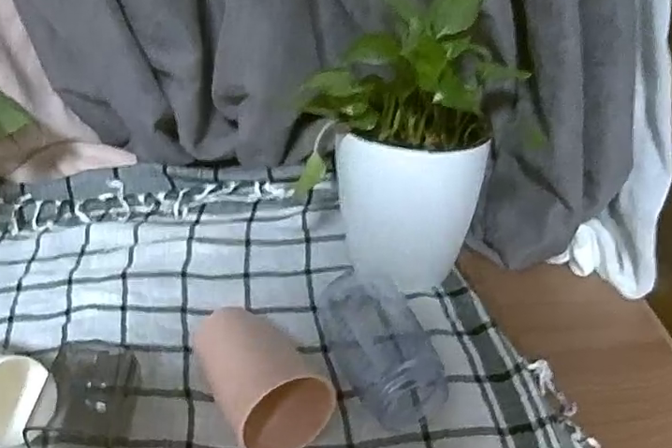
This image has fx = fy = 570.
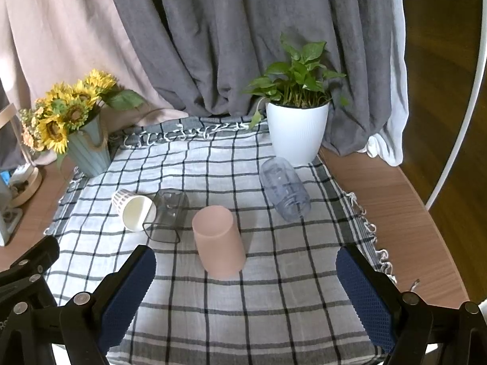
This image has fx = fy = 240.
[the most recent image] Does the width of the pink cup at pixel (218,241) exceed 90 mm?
No.
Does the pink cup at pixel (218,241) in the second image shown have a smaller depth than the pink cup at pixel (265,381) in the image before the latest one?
Yes.
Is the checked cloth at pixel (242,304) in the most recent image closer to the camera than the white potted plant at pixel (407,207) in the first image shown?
Yes.
